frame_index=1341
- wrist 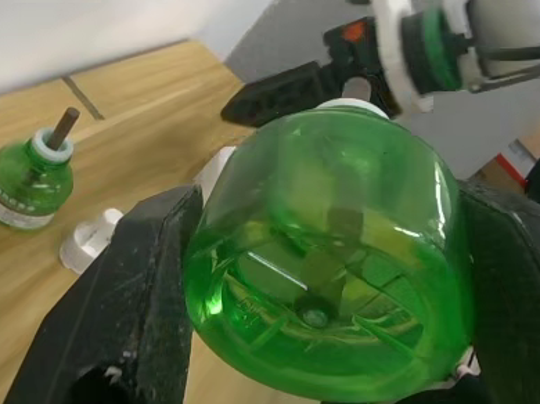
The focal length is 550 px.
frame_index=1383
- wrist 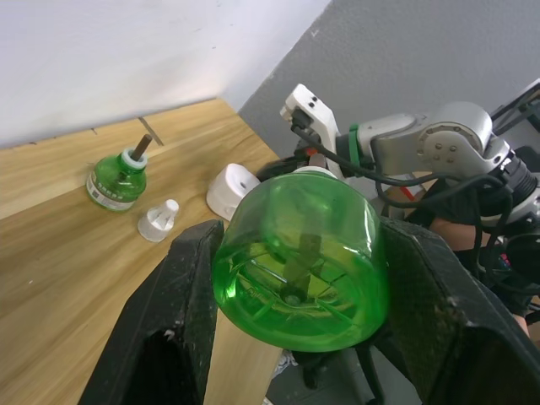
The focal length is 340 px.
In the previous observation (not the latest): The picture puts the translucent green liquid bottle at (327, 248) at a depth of 3.1 in.
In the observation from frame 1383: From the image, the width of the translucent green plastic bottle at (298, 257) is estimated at 1.7 in.
